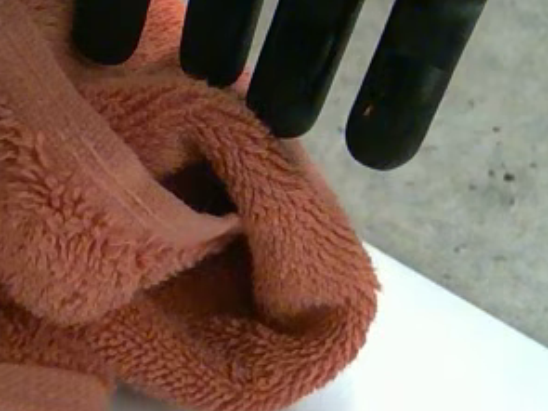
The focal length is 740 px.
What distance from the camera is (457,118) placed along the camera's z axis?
47.2 centimetres

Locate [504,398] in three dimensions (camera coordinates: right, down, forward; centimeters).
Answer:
(10.0, 8.5, 34.8)

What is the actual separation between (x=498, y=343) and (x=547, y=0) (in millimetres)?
198

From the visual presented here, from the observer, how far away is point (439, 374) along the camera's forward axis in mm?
335

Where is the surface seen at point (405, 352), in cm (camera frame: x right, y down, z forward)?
(5.6, 6.4, 33.8)

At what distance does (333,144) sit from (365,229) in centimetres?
5.9

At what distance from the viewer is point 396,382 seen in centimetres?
30.5

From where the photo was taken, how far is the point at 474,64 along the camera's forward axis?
466 mm

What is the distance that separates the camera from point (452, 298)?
17.87 inches

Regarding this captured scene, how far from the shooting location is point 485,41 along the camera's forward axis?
464 millimetres

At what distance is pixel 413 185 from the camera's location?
482 mm

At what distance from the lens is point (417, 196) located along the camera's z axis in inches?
19.01

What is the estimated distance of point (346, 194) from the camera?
0.49 metres

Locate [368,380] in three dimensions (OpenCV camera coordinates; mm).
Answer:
(35, 66, 292)
